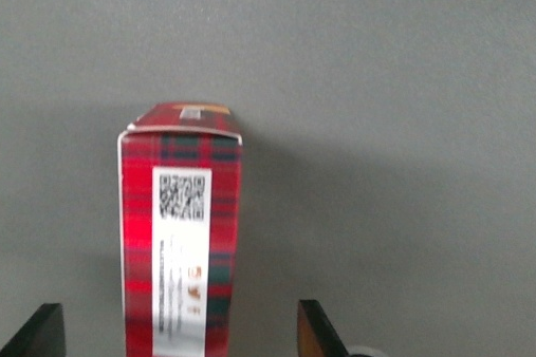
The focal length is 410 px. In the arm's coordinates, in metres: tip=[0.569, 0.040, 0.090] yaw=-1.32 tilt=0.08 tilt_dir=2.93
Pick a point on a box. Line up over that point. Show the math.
Box: at (181, 263)
Going straight down, the gripper lands at: (177, 304)
Gap right in the image ≈ 0.003 m
Gap up in the image ≈ 0.024 m
Image right, in the arm's axes = (cos(yaw), sin(yaw)) = (cos(-1.32), sin(-1.32)) = (0.248, -0.969)
Image up, in the arm's axes = (-sin(yaw), cos(yaw)) = (0.969, 0.248)
Move = gap right · image right + gap up · image up = 0.003 · (0.248, -0.969) + 0.024 · (0.969, 0.248) = (0.024, 0.003) m
Target = tip + move = (0.569, 0.040) + (0.024, 0.003) = (0.593, 0.043) m
Length of the move = √(0.024² + 0.003²) = 0.024 m
Lined up before moving (within 0.02 m)? 0.024 ≥ 0.02, so no
